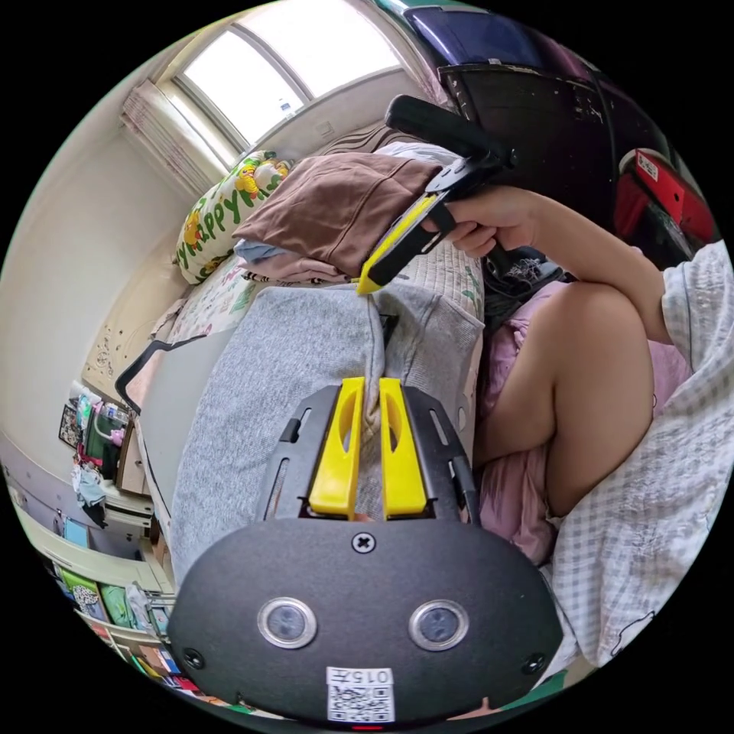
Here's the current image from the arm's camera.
How far is the spot at (402, 401) from where the picture was taken?
A) 104 mm B) 56 mm
Answer: A
Depth estimate for the spot at (304, 225), please.
A) 175 mm B) 330 mm C) 93 mm
Answer: B
distance from camera to the spot at (284, 455)?
A) 43 mm B) 132 mm C) 75 mm
Answer: C
